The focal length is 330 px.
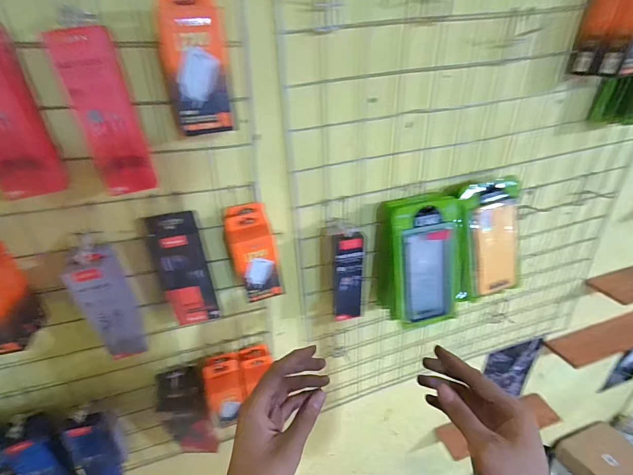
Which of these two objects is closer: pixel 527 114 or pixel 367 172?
pixel 367 172

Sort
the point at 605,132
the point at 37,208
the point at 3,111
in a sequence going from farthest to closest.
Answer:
the point at 605,132, the point at 37,208, the point at 3,111

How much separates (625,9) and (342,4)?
0.396 m

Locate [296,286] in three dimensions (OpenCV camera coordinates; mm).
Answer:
(-37, 89, 590)

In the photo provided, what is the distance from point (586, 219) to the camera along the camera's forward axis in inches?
31.14

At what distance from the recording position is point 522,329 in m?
0.892

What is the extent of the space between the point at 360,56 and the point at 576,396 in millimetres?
1537

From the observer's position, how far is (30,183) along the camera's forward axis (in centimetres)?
32.8

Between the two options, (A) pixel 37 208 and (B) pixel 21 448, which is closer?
(A) pixel 37 208

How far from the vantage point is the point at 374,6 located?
446 mm

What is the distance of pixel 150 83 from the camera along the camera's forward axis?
382 millimetres

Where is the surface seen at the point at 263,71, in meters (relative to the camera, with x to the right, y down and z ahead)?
(-0.068, -0.204, 0.424)

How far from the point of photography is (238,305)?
56.9 centimetres

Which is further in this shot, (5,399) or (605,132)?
(605,132)

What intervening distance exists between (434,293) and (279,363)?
0.353 meters

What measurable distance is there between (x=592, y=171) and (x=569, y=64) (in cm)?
26.1

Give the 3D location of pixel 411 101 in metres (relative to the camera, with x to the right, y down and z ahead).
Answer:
(0.138, -0.199, 0.519)

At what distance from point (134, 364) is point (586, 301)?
1103mm

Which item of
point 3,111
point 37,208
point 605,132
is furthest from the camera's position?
point 605,132

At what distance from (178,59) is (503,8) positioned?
0.455 meters

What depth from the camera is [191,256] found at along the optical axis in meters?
0.464

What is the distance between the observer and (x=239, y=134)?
0.447 metres

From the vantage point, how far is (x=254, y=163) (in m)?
0.472
